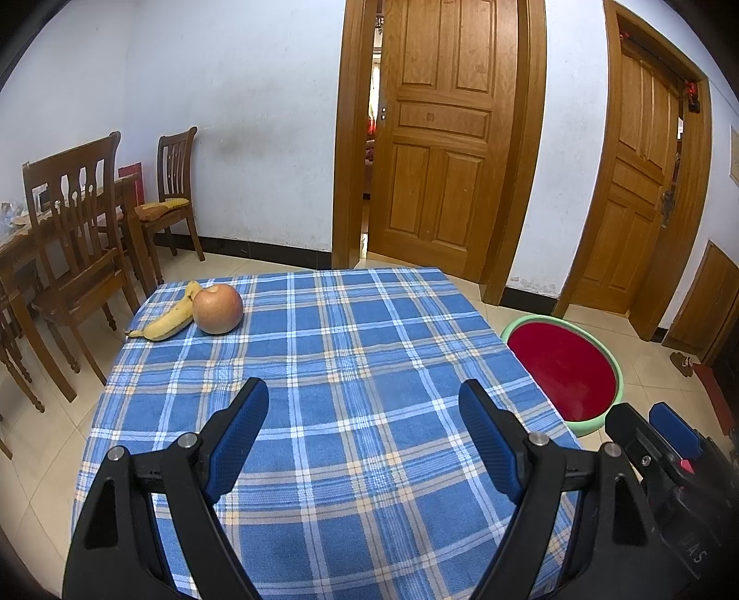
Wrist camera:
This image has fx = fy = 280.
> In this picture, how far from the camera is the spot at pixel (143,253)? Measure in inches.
Roughly 40.4 inches.
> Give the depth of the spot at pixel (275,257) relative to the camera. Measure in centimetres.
Roughly 169.2 centimetres.
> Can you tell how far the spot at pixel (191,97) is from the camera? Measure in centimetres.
Roughly 116.8 centimetres.
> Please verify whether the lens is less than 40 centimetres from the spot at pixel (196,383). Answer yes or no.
Yes.
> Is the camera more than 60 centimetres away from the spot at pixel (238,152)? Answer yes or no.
Yes.
